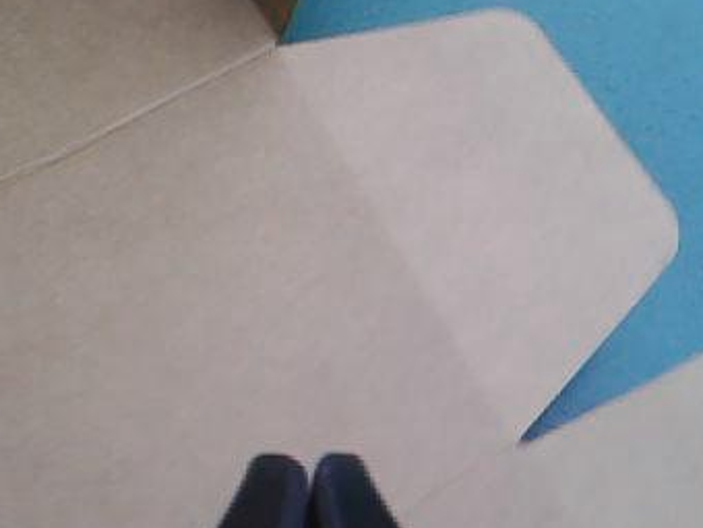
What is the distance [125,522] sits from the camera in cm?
34.8

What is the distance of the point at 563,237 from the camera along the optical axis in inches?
17.34

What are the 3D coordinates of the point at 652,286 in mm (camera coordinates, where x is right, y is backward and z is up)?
(126, -439, -10)

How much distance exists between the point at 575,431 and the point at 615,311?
5.9 centimetres

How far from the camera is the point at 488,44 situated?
48.5cm

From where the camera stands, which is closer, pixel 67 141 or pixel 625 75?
pixel 67 141

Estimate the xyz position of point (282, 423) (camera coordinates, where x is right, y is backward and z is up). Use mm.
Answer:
(-25, -372, -58)

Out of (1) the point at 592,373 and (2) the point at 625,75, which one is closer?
(1) the point at 592,373

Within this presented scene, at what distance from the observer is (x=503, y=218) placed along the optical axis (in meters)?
0.44

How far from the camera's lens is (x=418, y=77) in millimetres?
464

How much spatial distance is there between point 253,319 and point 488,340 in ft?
0.31

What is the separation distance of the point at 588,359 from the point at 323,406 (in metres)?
0.11

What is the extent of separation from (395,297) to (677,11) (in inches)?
9.13

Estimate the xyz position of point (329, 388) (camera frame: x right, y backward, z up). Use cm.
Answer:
(-0.8, -38.2, -4.6)

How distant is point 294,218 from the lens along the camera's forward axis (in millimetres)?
413

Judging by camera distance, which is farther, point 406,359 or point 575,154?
point 575,154

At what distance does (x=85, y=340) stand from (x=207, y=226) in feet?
0.22

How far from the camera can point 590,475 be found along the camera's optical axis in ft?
1.28

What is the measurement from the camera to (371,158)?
17.11 inches

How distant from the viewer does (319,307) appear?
0.40m

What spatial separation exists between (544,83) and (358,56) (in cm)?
8.9
